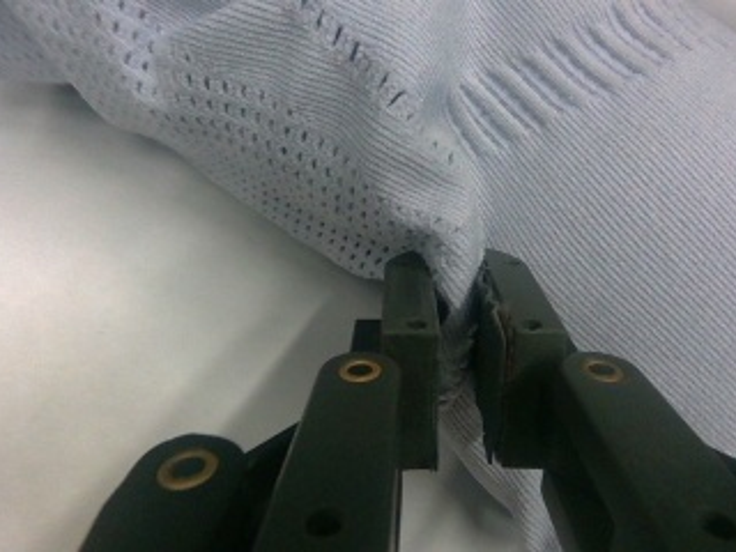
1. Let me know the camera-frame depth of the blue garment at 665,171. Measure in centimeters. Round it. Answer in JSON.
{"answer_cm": 11}
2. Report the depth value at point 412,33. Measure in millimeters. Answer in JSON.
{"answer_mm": 102}
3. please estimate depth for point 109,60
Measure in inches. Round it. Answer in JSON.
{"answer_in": 4}
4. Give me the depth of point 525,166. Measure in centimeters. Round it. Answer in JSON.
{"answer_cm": 11}
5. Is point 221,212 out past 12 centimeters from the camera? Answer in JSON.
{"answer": true}
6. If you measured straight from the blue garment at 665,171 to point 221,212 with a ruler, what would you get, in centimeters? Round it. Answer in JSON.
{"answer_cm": 12}
